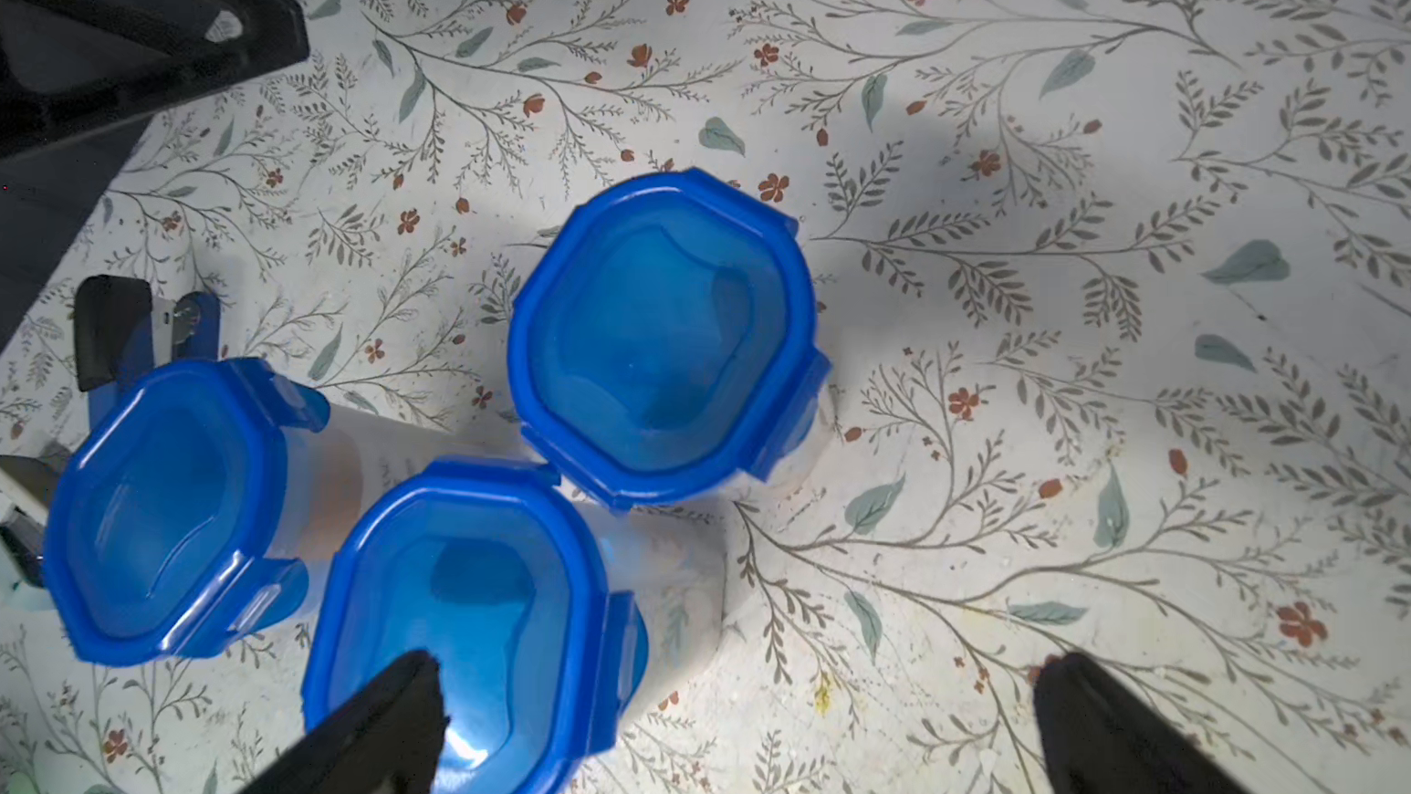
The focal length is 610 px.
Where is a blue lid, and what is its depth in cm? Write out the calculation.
Position in the image: (670, 364)
Opposite edges: (623, 183), (700, 492)
Size in pixels = sqrt((700 - 623)^2 + (492 - 183)^2) = 318 px
Actual size ≈ 8.5 cm
Depth = focal length * actual size / size in pixels = 610 * 8.5 / 318 = 16.3 cm
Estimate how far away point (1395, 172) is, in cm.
26.4
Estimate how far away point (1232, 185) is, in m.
0.28
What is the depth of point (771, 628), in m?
0.28
